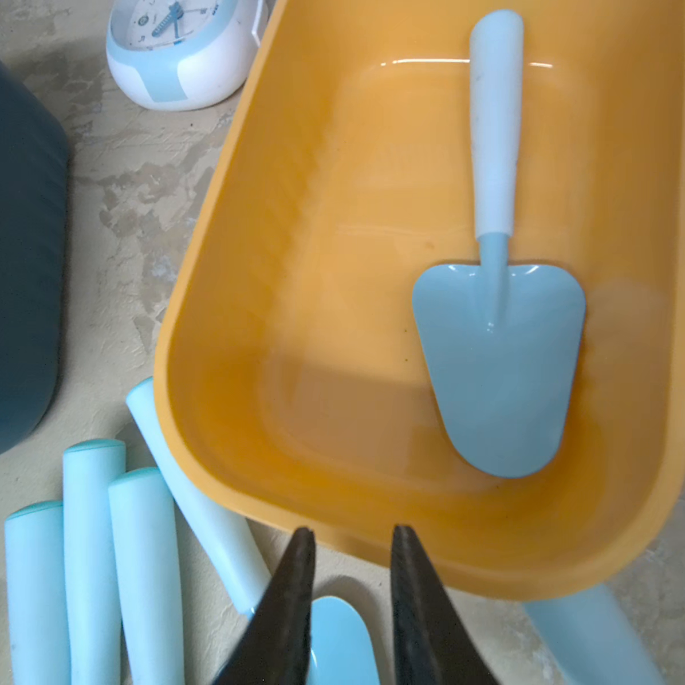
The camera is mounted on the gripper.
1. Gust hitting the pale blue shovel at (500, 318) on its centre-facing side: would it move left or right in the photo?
right
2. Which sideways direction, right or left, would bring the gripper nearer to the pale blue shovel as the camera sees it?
right
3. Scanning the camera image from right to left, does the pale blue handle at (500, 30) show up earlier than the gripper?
yes
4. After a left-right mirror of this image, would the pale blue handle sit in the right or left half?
left
